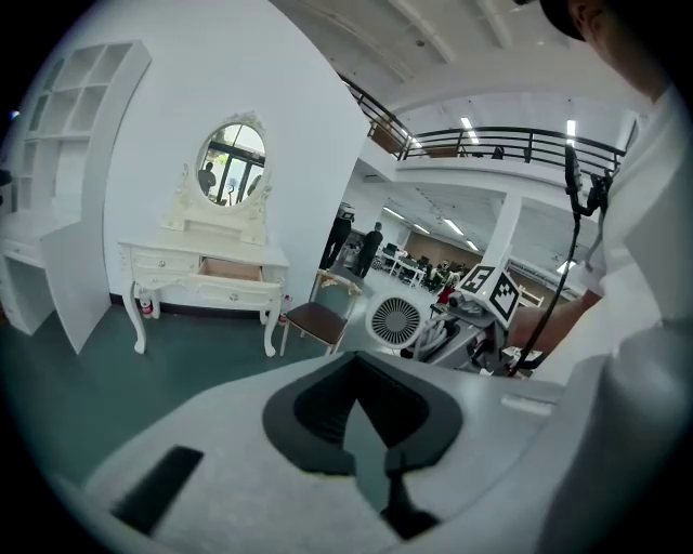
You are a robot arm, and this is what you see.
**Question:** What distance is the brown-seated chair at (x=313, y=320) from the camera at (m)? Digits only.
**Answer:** 1.13

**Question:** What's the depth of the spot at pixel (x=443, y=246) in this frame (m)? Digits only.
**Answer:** 5.19

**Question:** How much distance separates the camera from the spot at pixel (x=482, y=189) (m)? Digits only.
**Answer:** 2.07

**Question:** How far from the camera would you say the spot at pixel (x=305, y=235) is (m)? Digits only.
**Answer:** 1.38

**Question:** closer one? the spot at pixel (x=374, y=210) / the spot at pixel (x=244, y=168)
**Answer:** spot at pixel (x=244, y=168)

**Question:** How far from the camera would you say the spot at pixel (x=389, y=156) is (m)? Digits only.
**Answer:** 3.01

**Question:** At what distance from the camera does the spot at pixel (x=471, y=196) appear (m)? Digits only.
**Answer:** 2.59

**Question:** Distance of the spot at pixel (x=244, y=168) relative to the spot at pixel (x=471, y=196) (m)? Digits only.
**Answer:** 3.65

